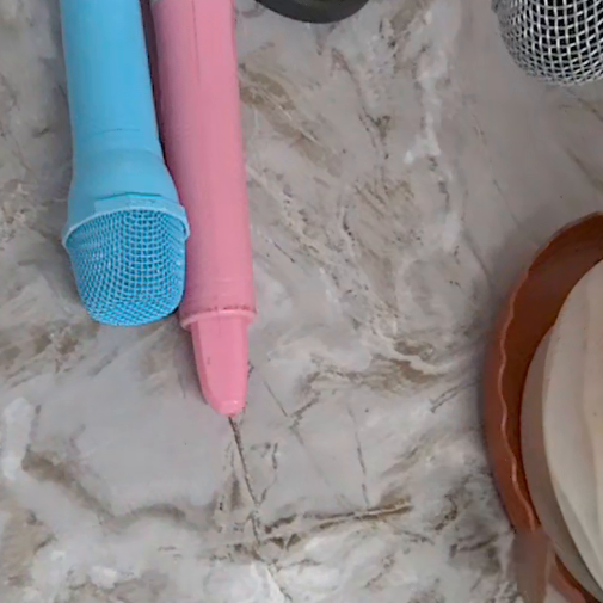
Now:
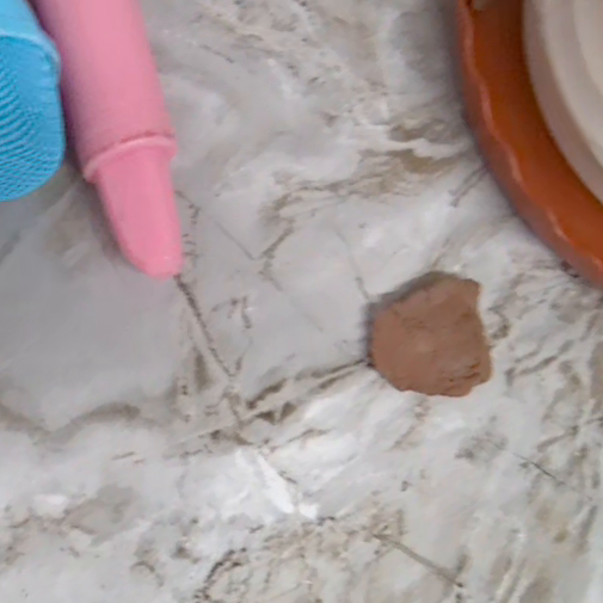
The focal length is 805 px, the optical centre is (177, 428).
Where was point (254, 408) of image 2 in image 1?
[270, 533]
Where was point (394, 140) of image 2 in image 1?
[398, 351]
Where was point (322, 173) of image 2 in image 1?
[345, 363]
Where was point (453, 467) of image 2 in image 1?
out of view
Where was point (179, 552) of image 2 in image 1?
out of view
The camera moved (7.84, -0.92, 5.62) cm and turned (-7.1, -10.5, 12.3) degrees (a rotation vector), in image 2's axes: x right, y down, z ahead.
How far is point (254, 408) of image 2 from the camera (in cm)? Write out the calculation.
In image 1: (270, 533)
Lens distortion: small, but non-square pixels can throw off triangulation
Depth by eye: about 27.7 cm
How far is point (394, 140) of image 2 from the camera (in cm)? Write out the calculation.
In image 1: (398, 351)
Lens distortion: small, but non-square pixels can throw off triangulation
Depth by eye: about 29.8 cm
